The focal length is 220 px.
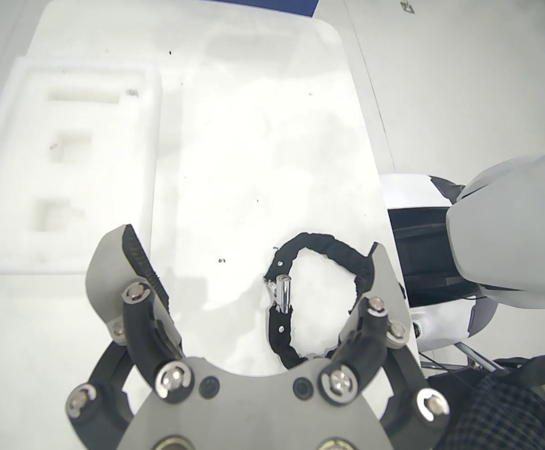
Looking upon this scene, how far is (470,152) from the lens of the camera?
4.975ft

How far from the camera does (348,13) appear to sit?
159.4 cm

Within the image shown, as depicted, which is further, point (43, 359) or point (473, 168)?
point (473, 168)

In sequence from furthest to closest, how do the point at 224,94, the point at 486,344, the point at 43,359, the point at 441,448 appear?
the point at 486,344 > the point at 441,448 > the point at 224,94 > the point at 43,359

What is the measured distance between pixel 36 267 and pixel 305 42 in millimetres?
601

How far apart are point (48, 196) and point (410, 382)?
36.1 cm

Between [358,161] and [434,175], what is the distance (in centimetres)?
127.0

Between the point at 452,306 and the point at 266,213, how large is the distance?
0.704 m

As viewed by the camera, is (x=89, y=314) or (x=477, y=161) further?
(x=477, y=161)

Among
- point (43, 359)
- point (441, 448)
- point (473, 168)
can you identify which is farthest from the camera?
point (473, 168)

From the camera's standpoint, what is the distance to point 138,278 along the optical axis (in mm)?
87

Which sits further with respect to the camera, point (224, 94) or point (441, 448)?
point (441, 448)

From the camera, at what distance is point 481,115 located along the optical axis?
168.2cm

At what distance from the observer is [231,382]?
0.056 m

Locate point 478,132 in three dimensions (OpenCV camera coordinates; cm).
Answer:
(150.6, -67.2, 160.9)

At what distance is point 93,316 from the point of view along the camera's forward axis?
235 millimetres

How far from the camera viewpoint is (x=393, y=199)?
2.430 feet

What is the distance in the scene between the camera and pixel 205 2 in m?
0.431

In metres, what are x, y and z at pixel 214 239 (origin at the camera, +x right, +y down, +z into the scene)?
(-0.080, 0.020, 0.302)

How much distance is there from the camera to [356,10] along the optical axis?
1629 mm

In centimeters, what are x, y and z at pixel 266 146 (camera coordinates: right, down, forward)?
(-1.0, -12.9, 36.9)

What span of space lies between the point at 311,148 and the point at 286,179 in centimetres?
8.1

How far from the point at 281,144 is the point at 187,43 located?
26.1 centimetres
